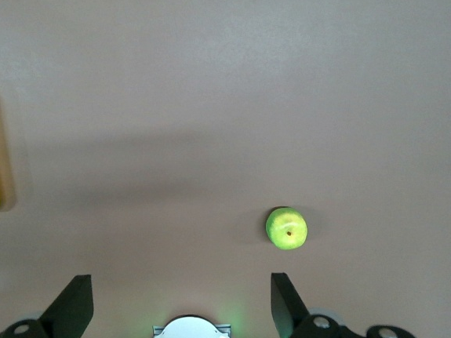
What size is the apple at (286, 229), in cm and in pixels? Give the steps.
True size ≈ 8.1 cm
Edge pixels: (286, 207), (286, 248)
Apparent size = 248 - 207 = 41 px
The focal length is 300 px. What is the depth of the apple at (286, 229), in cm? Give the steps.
Distance = focal length · true size / apparent size = 300 · 8.1 / 41 = 59.3 cm
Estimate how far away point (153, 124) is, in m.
0.593
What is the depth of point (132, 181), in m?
0.628
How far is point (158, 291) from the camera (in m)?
0.702
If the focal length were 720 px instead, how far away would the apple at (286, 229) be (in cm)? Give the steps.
Distance = focal length · true size / apparent size = 720 · 8.1 / 41 = 142.2 cm
